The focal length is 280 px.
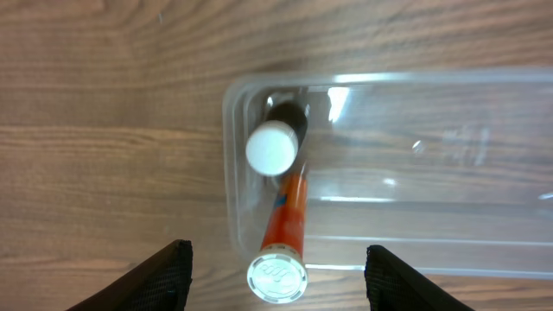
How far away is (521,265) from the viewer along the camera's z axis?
11.40 inches

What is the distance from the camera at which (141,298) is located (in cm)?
6.3

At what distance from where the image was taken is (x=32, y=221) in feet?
1.08

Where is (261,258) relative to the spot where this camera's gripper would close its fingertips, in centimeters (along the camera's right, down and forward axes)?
(-0.8, 2.3, 5.9)

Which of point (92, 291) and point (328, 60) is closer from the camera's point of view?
point (328, 60)

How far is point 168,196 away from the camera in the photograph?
305mm

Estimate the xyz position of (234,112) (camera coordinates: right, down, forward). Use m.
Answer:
(-0.042, -0.043, 0.276)

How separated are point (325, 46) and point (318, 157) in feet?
0.34

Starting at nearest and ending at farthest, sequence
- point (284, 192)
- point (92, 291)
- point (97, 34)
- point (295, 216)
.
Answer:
point (295, 216), point (284, 192), point (97, 34), point (92, 291)

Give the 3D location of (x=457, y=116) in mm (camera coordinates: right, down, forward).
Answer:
(166, -37, 258)

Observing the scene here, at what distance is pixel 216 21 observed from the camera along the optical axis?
0.26 meters

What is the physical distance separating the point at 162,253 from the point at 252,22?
229mm

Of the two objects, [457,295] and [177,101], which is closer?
[177,101]

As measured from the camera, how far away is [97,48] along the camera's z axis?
0.892 ft

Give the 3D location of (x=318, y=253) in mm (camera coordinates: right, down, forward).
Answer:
(45, 106, 306)

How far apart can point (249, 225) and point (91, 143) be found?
0.19 m

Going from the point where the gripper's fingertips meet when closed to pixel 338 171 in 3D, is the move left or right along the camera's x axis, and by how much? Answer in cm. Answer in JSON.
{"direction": "right", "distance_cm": 6.2}

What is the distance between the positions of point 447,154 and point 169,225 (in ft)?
0.98

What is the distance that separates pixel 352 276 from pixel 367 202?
89 millimetres

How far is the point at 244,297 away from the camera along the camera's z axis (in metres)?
0.33

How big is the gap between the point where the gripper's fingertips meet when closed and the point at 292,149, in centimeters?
7.5

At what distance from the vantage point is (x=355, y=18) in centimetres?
24.5

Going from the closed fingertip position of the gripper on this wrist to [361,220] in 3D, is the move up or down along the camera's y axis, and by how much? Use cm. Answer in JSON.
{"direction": "down", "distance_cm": 3.4}

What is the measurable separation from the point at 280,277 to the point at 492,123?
0.24 metres

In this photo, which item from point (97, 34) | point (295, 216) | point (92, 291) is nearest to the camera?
point (295, 216)

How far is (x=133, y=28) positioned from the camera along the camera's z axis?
0.866ft

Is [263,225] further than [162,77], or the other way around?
[263,225]
